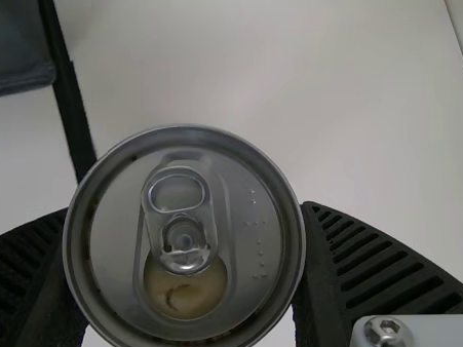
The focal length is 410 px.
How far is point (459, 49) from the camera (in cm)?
31.3
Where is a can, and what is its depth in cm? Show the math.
Position in the image: (185, 230)
Edge pixels: (63, 246), (304, 246)
Apparent size = 304 - 63 = 241 px
True size ≈ 5.4 cm
Distance from the camera = focal length · true size / apparent size = 410 · 5.4 / 241 = 9.2 cm
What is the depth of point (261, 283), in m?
0.091
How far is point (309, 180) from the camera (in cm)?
29.6
